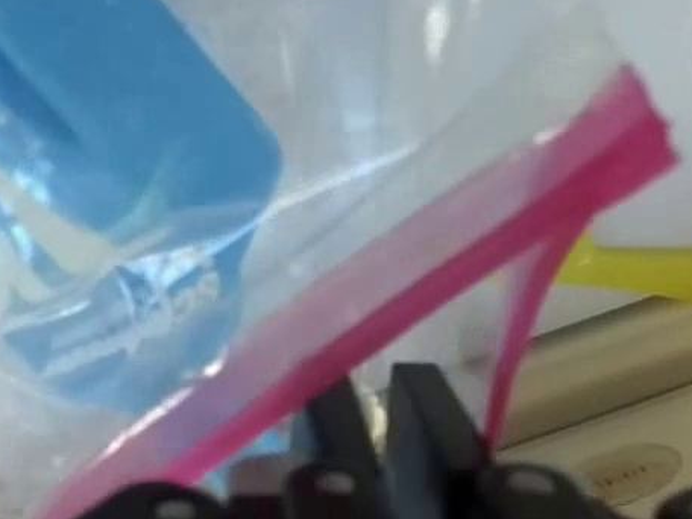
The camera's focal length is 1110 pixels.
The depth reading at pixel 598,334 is 41 cm.
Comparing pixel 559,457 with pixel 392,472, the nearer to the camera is pixel 392,472.
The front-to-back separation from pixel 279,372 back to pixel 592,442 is 24 cm.
